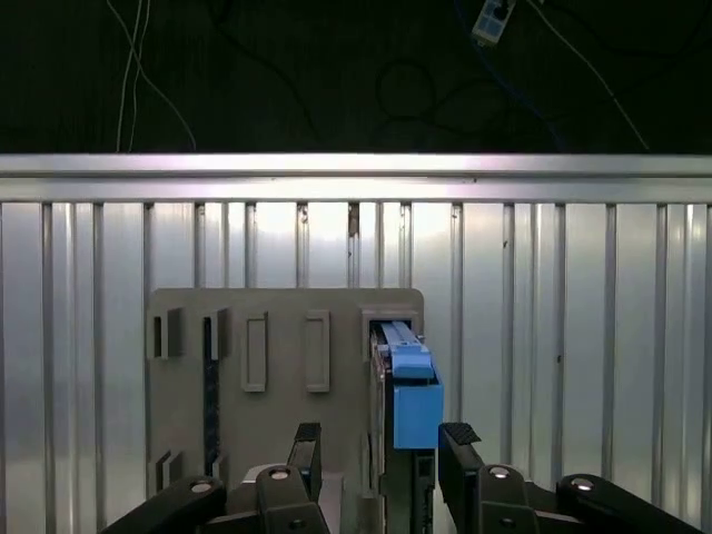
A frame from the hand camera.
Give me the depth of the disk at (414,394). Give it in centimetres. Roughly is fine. The depth is 18 centimetres.
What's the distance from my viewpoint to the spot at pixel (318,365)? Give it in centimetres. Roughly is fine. It's 32 centimetres away.
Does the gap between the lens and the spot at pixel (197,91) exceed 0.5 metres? yep
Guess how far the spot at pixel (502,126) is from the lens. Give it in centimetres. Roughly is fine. It's roughly 114 centimetres from the lens.
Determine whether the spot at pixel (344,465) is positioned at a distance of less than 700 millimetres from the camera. yep
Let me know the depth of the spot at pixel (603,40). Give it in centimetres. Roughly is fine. Somewhere near 113 centimetres.
